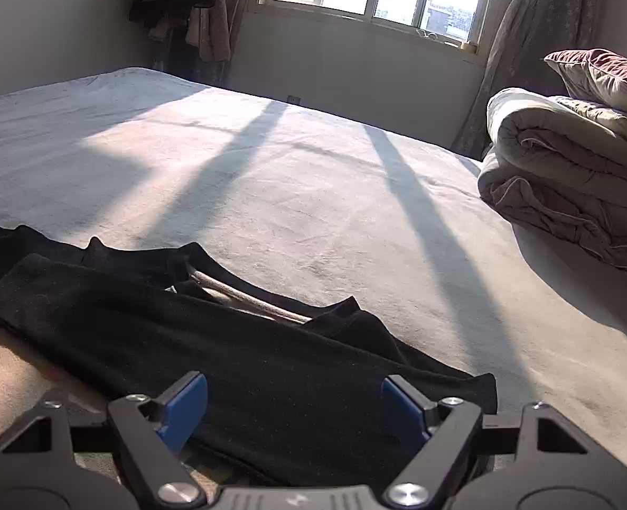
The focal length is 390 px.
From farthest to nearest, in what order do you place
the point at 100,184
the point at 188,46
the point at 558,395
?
the point at 188,46
the point at 100,184
the point at 558,395

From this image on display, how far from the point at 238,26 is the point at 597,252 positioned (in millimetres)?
2284

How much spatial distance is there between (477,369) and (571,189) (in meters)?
0.625

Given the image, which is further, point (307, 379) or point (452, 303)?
point (452, 303)

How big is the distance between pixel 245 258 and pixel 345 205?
0.780ft

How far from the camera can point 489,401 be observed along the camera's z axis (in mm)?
264

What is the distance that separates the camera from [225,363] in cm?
25.5

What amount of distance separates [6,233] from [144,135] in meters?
0.428

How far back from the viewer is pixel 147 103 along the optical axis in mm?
951

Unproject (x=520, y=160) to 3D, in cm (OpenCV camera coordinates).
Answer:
(43.1, -20.3, 72.9)

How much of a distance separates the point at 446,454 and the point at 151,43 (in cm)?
270.6

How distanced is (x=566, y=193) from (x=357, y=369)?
712 mm

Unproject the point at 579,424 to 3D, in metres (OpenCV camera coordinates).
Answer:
(0.241, 0.144, 0.269)

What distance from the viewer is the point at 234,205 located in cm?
48.8

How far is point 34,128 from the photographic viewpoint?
65.1 cm

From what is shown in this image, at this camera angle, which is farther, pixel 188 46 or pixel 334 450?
pixel 188 46

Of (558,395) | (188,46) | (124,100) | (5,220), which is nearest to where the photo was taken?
(558,395)

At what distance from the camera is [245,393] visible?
238mm

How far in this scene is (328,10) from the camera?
2064 millimetres

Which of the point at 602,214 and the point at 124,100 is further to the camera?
the point at 124,100

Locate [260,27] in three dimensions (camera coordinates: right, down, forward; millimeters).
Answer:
(-306, -1418, 2146)

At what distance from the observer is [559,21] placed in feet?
5.150

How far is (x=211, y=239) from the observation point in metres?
0.403
